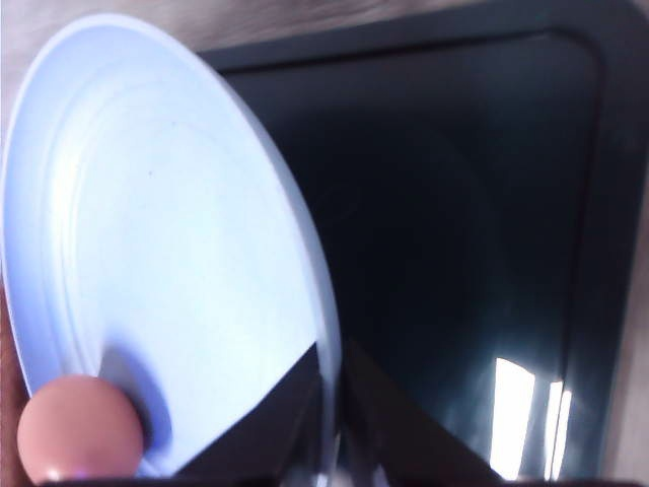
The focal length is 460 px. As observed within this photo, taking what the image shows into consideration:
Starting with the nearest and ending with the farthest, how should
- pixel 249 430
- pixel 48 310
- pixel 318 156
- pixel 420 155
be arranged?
pixel 249 430
pixel 420 155
pixel 318 156
pixel 48 310

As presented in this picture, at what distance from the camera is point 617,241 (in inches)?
4.67

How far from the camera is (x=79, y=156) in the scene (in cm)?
19.1

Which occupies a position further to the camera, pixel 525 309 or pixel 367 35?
pixel 367 35

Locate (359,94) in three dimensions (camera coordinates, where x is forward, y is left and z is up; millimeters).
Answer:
(162, -9, 52)

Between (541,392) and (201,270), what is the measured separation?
0.114m

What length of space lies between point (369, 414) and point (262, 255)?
0.067 metres

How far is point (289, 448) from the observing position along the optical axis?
0.072 meters

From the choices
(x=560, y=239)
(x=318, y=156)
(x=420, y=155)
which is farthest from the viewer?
(x=318, y=156)

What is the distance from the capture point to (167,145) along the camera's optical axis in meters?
0.157

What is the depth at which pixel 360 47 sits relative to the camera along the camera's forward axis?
0.158 meters

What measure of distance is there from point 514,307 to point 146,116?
136mm

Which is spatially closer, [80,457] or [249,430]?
[249,430]

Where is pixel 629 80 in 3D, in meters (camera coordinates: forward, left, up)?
(0.115, -0.074, 0.040)

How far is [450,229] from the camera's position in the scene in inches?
5.77

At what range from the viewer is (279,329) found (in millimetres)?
136

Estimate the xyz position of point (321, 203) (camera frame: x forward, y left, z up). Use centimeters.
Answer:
(17.5, 0.4, 1.5)

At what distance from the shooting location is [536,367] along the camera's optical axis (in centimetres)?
13.4

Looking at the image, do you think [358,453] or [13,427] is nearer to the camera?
[358,453]

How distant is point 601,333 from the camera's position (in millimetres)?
121

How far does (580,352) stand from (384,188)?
0.252 feet

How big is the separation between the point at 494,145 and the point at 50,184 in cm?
18.4
